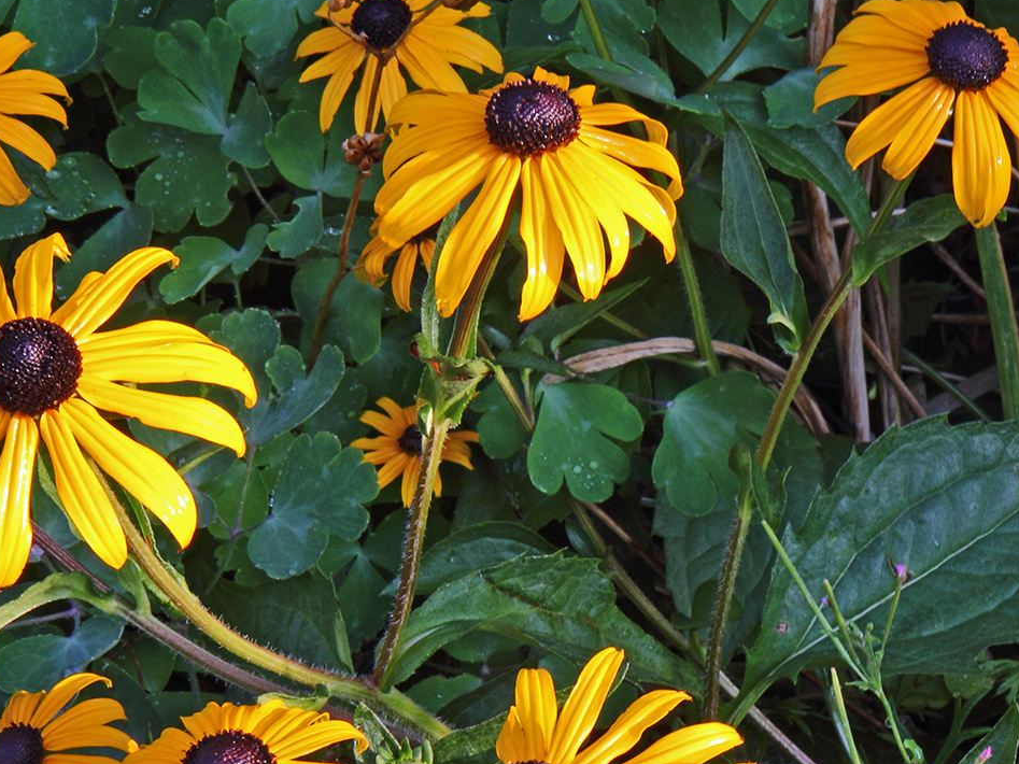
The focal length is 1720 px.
Find the distance between the flower stem near (1004,325) and the green leaf near (946,539). Roughly is fine. around 77 millimeters
Depth reading at the black-eyed susan flower near (52,409)? Roughly is fine. around 285 millimeters
